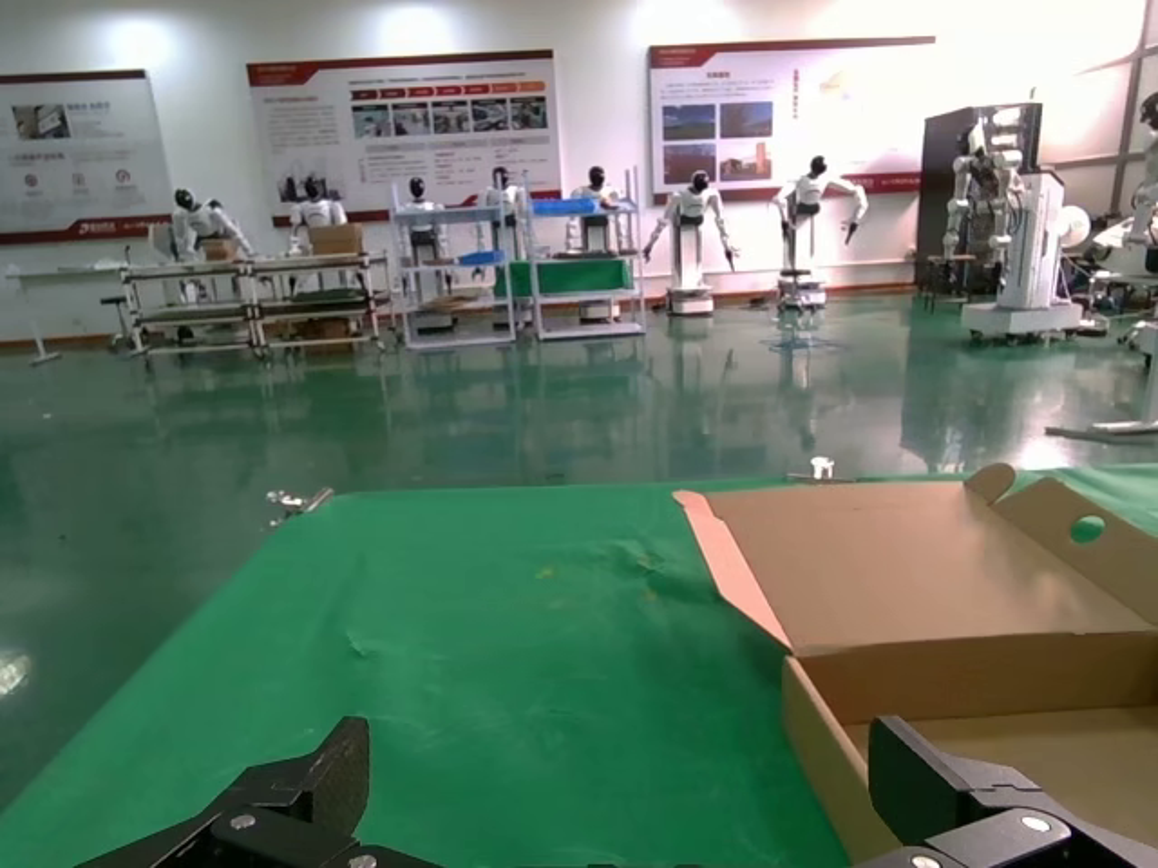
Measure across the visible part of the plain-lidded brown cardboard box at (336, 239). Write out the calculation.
True span ≈ 37.7 cm
Edge pixels: (310, 239), (362, 239)
Span in the image = 362 - 310 = 52 px
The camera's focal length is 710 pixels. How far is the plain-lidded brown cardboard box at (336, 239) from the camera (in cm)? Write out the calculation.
Distance = focal length × true span / span in the image = 710 × 37.7 / 52 = 514.8 cm
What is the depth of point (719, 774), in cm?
41.7
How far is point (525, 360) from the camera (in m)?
4.622
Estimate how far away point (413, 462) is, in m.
3.052
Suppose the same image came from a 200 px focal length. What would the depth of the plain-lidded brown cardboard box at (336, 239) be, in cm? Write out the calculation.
Distance = focal length × true span / span in the image = 200 × 37.7 / 52 = 145.0 cm
